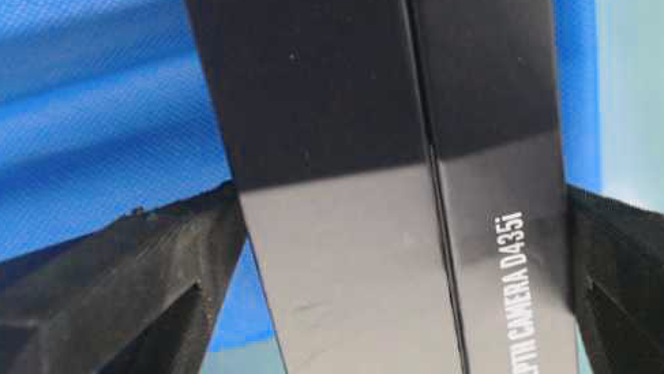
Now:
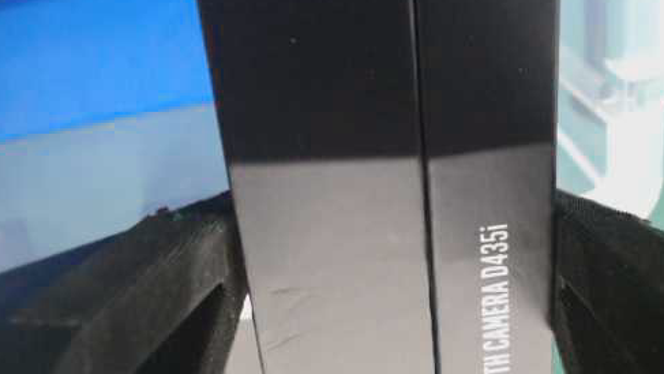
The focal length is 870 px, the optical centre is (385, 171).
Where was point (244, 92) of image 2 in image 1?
moved
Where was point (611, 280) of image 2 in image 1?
on the gripper
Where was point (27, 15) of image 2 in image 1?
out of view
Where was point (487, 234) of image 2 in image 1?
moved
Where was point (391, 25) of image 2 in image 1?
moved
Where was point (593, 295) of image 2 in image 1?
on the gripper
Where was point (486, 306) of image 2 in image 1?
moved
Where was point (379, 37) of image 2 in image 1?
moved
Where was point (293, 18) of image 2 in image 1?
moved
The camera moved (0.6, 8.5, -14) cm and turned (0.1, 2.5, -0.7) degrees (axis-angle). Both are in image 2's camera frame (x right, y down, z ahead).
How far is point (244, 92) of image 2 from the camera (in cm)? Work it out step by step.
In image 1: it moved, so can't triangulate
Depth: about 13.2 cm
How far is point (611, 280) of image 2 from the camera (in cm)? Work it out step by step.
In image 1: it moves with the camera, so can't triangulate
Depth: about 12.5 cm
